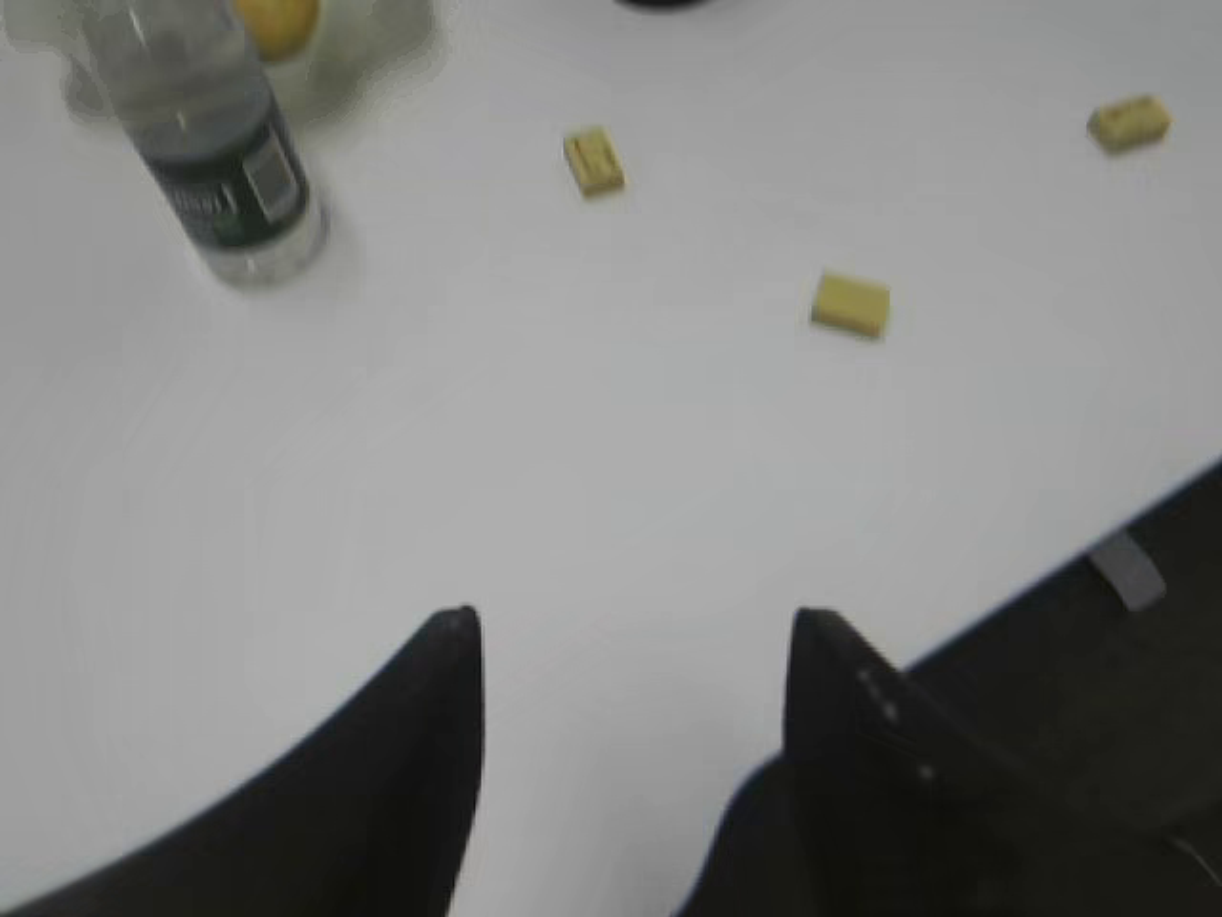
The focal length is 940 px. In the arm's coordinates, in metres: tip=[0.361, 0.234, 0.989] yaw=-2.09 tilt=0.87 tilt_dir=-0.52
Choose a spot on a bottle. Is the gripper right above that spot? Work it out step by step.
Bottle: pixel (212, 144)
Going straight down, the gripper lands at: (617, 840)
Offset right in the picture ≈ -0.159 m
Offset up in the picture ≈ 0.241 m
Picture right, in the arm's axes = (cos(yaw), sin(yaw)) = (cos(-2.09), sin(-2.09)) = (-0.496, -0.868)
Picture up, in the arm's axes = (-sin(yaw), cos(yaw)) = (0.868, -0.496)
Move = offset right × picture right + offset up × picture up = -0.159 × (-0.496, -0.868) + 0.241 × (0.868, -0.496) = (0.288, 0.018) m
Goal = tip + move = (0.361, 0.234) + (0.288, 0.018) = (0.649, 0.252) m
Distance to move = √(0.288² + 0.018²) = 0.289 m
Lined up (within 0.02 m)? 0.289 ≥ 0.02, so no
